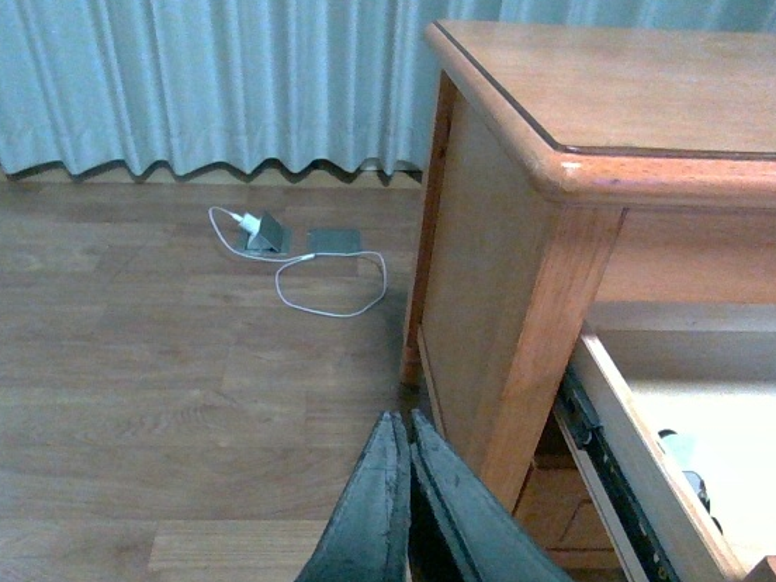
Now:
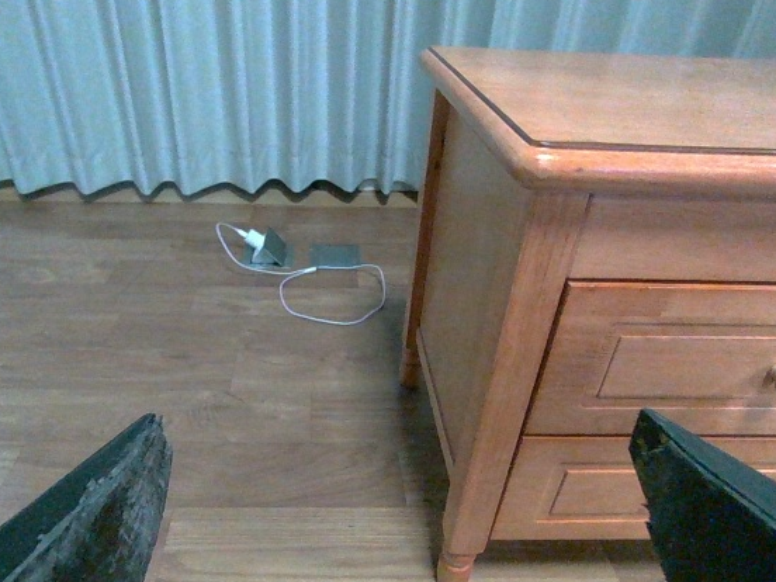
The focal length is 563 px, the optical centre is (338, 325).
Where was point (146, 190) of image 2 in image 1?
[138, 170]
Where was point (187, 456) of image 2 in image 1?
[175, 462]
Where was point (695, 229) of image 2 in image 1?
[745, 247]
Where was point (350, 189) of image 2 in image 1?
[351, 169]
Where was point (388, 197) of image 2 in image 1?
[391, 178]
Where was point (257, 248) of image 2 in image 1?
[253, 233]
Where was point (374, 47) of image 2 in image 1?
[376, 18]
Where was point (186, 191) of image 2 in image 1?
[179, 171]
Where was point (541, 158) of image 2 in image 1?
[569, 166]
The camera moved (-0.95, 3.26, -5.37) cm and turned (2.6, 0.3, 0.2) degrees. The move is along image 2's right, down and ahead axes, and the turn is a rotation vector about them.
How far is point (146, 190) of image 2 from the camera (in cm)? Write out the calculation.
Match in image 1: (138, 170)
Lens distortion: small
Corrected for the turn = (138, 170) rotated by (-2.6, -0.3, -0.2) degrees = (136, 198)
Disparity in x = 136 - 146 = -10 px
Pixels from centre = 136 - 338 = -202 px
Depth = (focal length * move right - pixels from centre * move ahead) / disparity = (563 * (-0.95) - (-202) * (-5.37)) / (-10) = (-534.85 - 1084.74) / (-10) = -1619.59 / (-10) = 162.0 cm
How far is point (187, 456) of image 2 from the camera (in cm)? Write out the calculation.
Match in image 1: (175, 462)
Lens distortion: small
Corrected for the turn = (175, 462) rotated by (-2.6, -0.3, -0.2) degrees = (170, 490)
Disparity in y = 490 - 456 = 34 px
Pixels from centre = 490 - 325 = 165 px
Depth = (focal length * move down - pixels from centre * move ahead) / disparity = (563 * 3.26 - 165 * (-5.37)) / 34 = (1835.38 - (-886.05)) / 34 = 2721.43 / 34 = 80.0 cm
